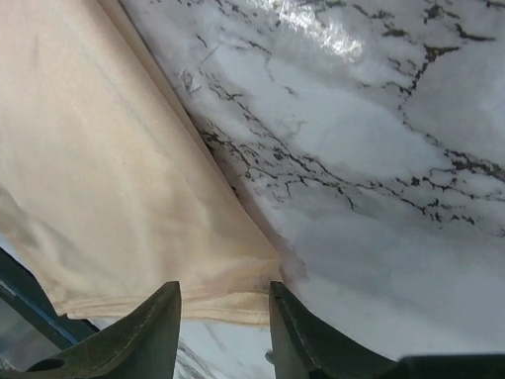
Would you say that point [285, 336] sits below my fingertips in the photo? yep
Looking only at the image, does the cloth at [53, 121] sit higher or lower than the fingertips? higher
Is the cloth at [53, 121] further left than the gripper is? yep
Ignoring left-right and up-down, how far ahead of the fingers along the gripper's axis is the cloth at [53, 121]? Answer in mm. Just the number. 86
